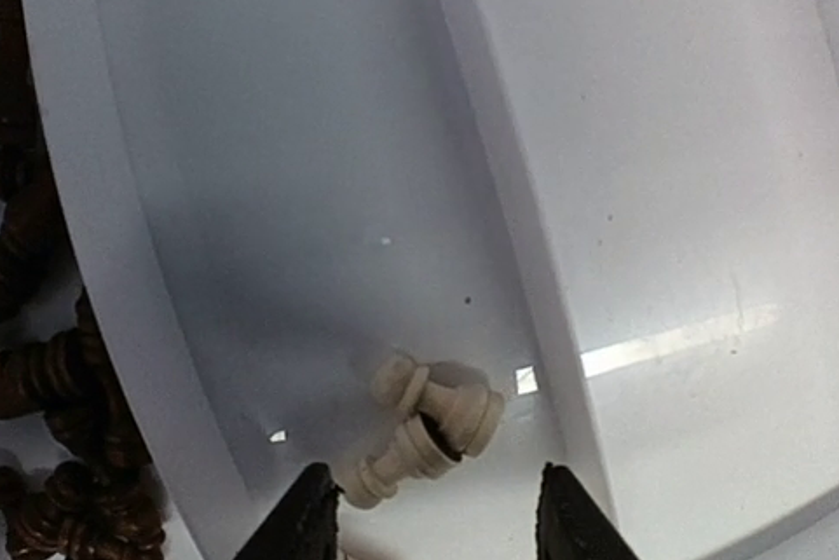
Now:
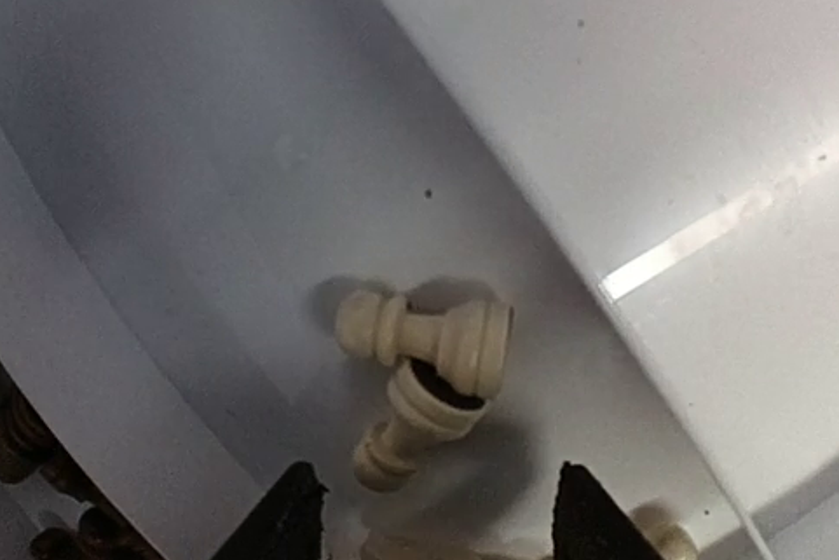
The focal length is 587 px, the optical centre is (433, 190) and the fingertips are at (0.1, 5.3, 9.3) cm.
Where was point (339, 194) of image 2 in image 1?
[404, 281]
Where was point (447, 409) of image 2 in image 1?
[442, 456]
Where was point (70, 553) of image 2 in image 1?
[24, 494]
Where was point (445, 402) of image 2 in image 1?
[442, 451]
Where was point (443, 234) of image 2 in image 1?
[467, 332]
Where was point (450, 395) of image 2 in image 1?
[445, 447]
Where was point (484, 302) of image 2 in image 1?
[485, 387]
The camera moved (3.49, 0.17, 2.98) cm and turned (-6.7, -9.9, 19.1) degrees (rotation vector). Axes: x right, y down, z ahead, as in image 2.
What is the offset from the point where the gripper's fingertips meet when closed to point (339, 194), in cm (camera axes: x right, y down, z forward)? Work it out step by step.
Same point in image 1: (404, 281)
Lens distortion: small
With the camera's turn undone = (404, 281) rotated by (6.7, 9.9, -19.1) degrees = (524, 201)
Disparity in x = 524 − 339 = 185 px
Pixels from centre = 524 − 433 = 91 px
Depth = (focal length × move right − pixels from centre × move ahead) / disparity = (587 × 3.49 − 91 × 2.98) / 185 = (2048.63 − 271.18) / 185 = 1777.45 / 185 = 9.6 cm
Right of the camera = (x − centre x) × depth / focal length = (339 − 433) × 9.6 / 587 = -1.5 cm
Down from the camera = (y − centre y) × depth / focal length = (194 − 190) × 9.6 / 587 = 0.1 cm
Offset = (right, down, depth) − fingertips = (-1.5, 0.1, 9.6) − (0.1, 5.3, 9.3) = (-1.6, -5.2, 0.3) cm
Between the fingers? no
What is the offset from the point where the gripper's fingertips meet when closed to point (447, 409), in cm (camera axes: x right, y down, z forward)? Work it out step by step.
Same point in image 1: (442, 456)
Lens distortion: large, but it has little effect on this depth
With the camera's turn undone = (442, 456) rotated by (6.7, 9.9, -19.1) degrees = (615, 351)
Disparity in x = 615 − 447 = 168 px
Pixels from centre = 615 − 433 = 182 px
Depth = (focal length × move right − pixels from centre × move ahead) / disparity = (587 × 3.49 − 182 × 2.98) / 168 = (2048.63 − 542.36) / 168 = 1506.27 / 168 = 9.0 cm
Right of the camera = (x − centre x) × depth / focal length = (447 − 433) × 9.0 / 587 = 0.2 cm
Down from the camera = (y − centre y) × depth / focal length = (409 − 190) × 9.0 / 587 = 3.4 cm
Offset = (right, down, depth) − fingertips = (0.2, 3.4, 9.0) − (0.1, 5.3, 9.3) = (0.1, -1.9, -0.3) cm
Between the fingers? maybe
